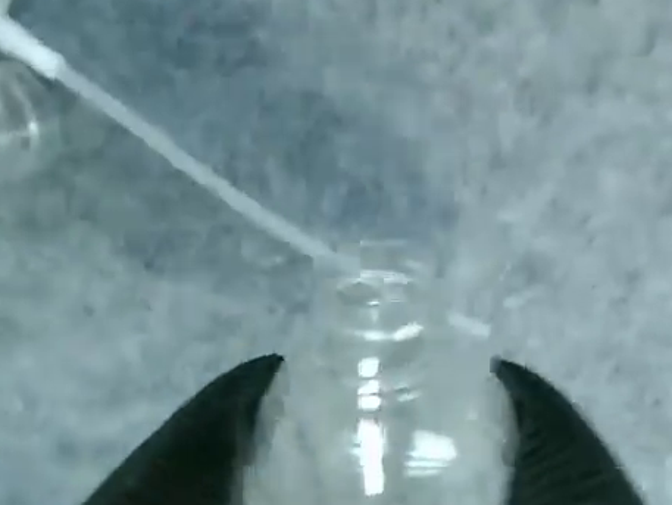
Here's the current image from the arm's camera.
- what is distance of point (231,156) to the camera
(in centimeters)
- 13.6 cm, roughly.
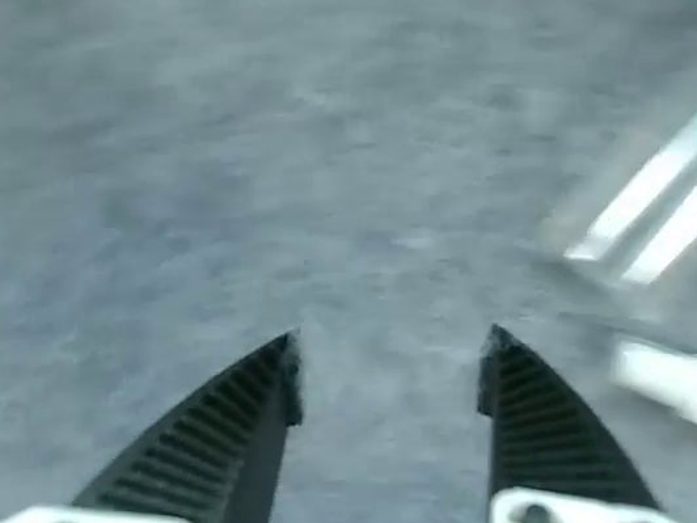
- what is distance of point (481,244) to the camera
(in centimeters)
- 21.8 cm, roughly.
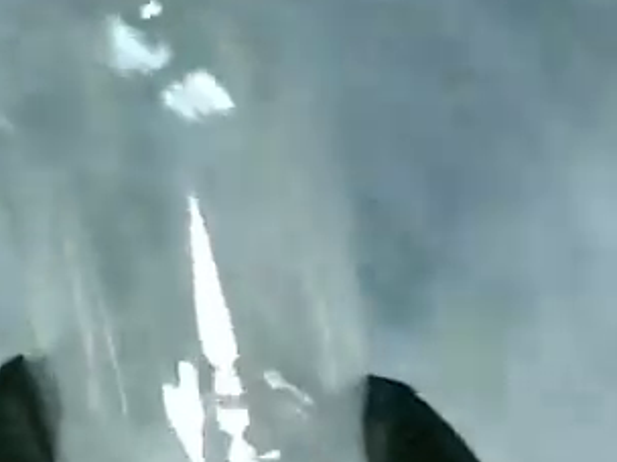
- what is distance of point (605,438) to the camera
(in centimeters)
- 13.4 cm, roughly.
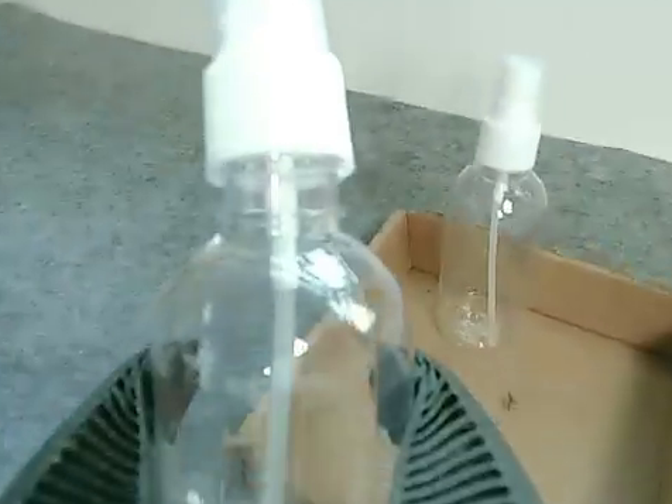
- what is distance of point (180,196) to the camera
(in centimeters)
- 41.0 cm, roughly.
